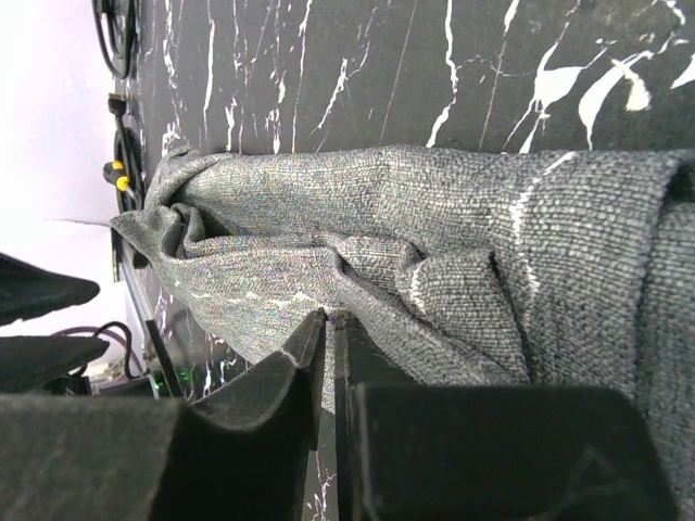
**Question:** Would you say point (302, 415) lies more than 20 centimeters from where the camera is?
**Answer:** no

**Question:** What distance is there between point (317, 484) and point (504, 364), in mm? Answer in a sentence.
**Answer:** distance from point (317, 484) to point (504, 364) is roughly 148 millimeters

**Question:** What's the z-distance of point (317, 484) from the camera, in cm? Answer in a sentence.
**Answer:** In this image, the depth of point (317, 484) is roughly 20.9 centimeters.

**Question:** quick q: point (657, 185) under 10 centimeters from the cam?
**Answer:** yes

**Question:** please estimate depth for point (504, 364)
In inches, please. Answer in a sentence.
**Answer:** Point (504, 364) has a depth from the camera of 3.6 inches.

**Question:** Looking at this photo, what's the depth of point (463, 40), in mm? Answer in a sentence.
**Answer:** Looking through the camera, point (463, 40) is about 111 millimeters away.

